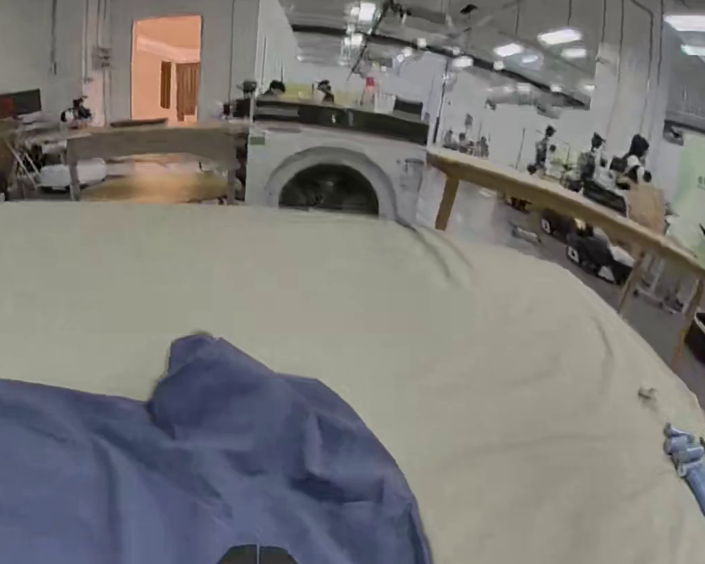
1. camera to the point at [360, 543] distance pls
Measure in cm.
~20 cm
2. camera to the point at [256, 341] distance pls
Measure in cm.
~38 cm
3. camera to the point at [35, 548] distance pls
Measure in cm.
~13 cm
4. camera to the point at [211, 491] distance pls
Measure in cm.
~20 cm
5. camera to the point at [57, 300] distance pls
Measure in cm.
~38 cm
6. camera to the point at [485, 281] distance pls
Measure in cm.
~70 cm
